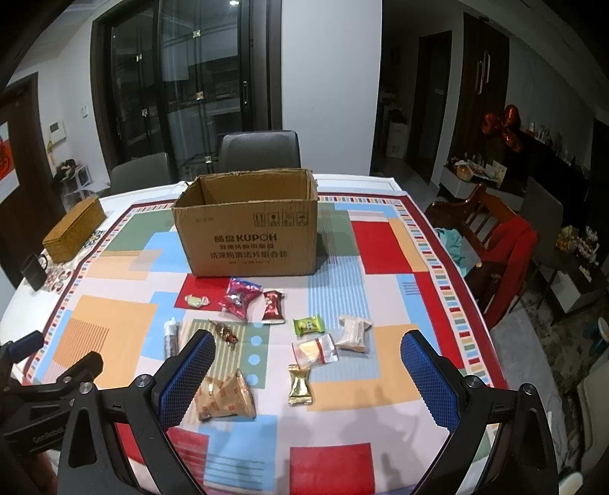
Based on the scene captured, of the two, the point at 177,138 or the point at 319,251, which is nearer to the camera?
the point at 319,251

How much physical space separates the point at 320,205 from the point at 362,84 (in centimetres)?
106.2

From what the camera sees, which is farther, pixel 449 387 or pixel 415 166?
pixel 415 166

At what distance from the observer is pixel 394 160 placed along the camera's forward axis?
3210 mm

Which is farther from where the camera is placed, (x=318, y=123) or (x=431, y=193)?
(x=431, y=193)

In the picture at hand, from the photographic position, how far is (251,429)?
23.0cm

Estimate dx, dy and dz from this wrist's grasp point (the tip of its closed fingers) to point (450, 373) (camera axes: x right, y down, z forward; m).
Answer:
(0.053, 0.005, -0.060)

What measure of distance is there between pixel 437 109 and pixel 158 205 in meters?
3.018

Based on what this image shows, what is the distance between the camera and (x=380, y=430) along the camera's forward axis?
0.746 ft

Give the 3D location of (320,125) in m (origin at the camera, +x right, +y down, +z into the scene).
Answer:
(0.076, -0.850, 1.280)

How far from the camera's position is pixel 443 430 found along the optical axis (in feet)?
0.700

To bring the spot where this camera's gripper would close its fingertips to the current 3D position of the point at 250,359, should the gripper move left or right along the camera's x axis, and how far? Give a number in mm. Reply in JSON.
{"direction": "left", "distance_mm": 82}

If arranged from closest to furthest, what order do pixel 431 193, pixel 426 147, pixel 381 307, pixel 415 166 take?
pixel 381 307 → pixel 431 193 → pixel 426 147 → pixel 415 166

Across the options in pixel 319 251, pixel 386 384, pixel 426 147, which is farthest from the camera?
pixel 426 147

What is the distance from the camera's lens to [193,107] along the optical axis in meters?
1.237

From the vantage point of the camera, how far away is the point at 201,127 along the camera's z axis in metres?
1.352

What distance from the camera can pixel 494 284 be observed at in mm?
524

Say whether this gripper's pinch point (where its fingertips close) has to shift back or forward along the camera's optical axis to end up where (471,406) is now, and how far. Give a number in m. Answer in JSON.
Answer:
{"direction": "back", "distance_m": 0.078}

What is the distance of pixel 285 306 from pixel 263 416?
0.587 ft

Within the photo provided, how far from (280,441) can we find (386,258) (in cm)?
38.0

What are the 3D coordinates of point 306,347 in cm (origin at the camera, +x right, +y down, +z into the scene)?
(-0.3, 11.8, 31.2)

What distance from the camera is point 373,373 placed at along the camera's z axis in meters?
0.289

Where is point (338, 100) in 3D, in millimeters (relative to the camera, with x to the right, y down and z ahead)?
(186, -974, 1167)

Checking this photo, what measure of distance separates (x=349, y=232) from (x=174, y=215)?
367mm

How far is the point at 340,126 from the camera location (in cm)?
128.4

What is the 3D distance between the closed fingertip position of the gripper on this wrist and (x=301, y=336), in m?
0.219

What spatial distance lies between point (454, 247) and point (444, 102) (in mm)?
2348
